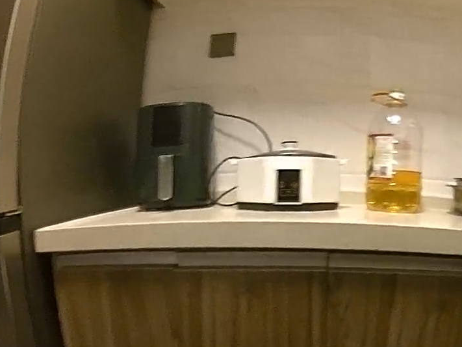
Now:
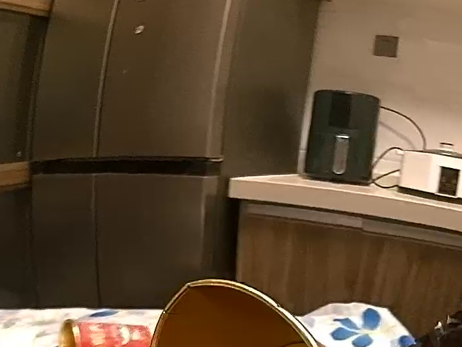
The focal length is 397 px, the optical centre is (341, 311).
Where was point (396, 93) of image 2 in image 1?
[237, 95]
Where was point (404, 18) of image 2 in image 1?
[238, 9]
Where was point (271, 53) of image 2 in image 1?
[79, 76]
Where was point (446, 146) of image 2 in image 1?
[289, 144]
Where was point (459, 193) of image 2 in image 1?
[303, 198]
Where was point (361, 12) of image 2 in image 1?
[196, 13]
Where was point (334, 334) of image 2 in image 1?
out of view
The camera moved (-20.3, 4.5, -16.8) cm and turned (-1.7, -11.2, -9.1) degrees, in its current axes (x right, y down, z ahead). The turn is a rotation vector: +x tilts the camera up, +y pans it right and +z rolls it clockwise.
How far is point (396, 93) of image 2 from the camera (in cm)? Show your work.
Same point in image 1: (237, 95)
Lens distortion: too large to triangulate
Depth ≈ 127.3 cm
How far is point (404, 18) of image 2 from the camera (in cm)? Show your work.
Same point in image 1: (238, 9)
Lens distortion: too large to triangulate
Depth ≈ 116.6 cm
